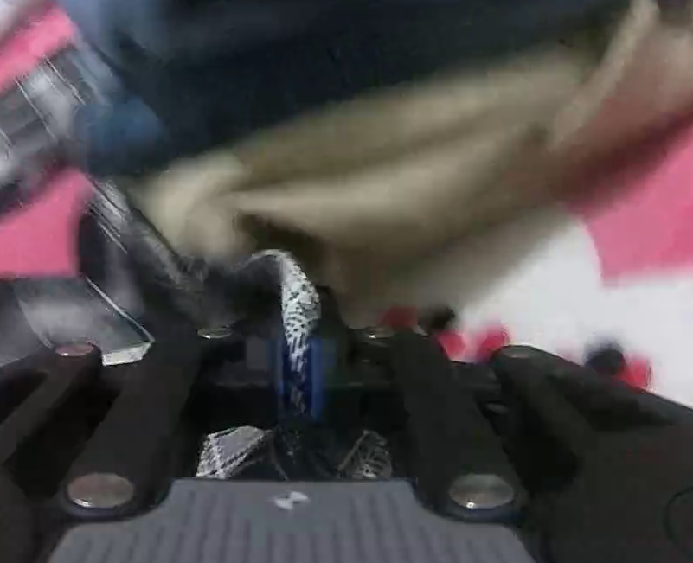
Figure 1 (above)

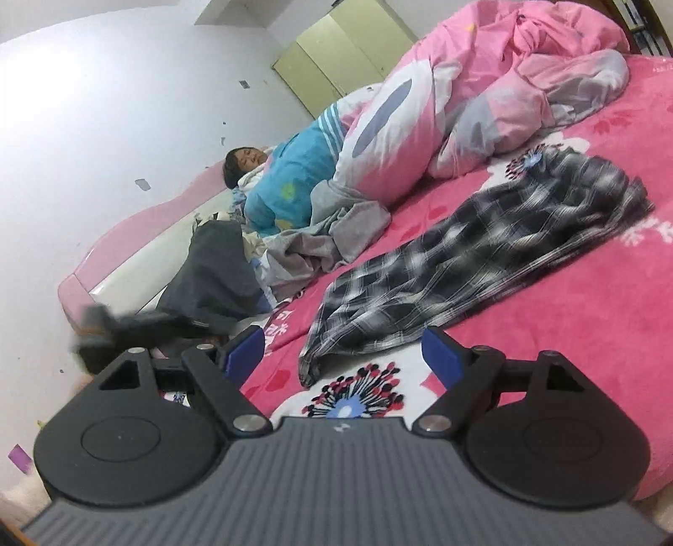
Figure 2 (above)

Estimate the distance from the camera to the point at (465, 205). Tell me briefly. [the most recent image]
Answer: The depth at the point at (465, 205) is 42.1 cm.
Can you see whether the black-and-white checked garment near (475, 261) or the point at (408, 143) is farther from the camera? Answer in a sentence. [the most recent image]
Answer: Between the black-and-white checked garment near (475, 261) and the point at (408, 143), the object deeper in the scene is the point at (408, 143).
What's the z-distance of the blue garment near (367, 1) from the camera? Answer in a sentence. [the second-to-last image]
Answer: The range from the camera to the blue garment near (367, 1) is 15.6 cm.
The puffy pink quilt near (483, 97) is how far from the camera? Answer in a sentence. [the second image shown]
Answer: Relative to the camera, the puffy pink quilt near (483, 97) sits at a depth of 57.2 cm.
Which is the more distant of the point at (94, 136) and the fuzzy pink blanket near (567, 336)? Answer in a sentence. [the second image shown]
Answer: Between the fuzzy pink blanket near (567, 336) and the point at (94, 136), the one that lies farther from the camera is the point at (94, 136).
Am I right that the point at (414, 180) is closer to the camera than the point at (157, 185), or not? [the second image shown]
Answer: Yep.
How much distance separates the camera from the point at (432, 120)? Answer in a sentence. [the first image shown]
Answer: In camera coordinates, the point at (432, 120) has a depth of 17.3 cm.
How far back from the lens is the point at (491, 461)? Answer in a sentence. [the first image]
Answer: Looking through the camera, the point at (491, 461) is about 6.8 cm away.
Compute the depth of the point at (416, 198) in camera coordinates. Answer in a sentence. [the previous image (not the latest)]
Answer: Seen from the camera, the point at (416, 198) lies at a depth of 16.9 cm.
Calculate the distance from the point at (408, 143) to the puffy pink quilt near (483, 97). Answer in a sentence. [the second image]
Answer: distance from the point at (408, 143) to the puffy pink quilt near (483, 97) is roughly 21.0 cm
